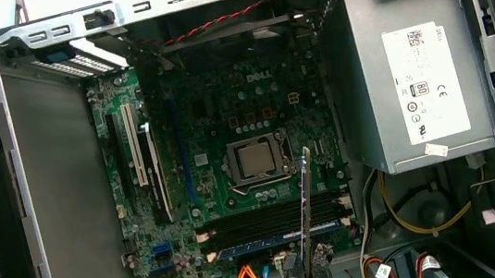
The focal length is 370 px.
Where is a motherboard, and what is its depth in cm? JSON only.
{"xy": [204, 138], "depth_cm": 38.7}
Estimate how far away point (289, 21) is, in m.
0.251
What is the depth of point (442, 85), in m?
0.248
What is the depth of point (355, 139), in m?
0.340
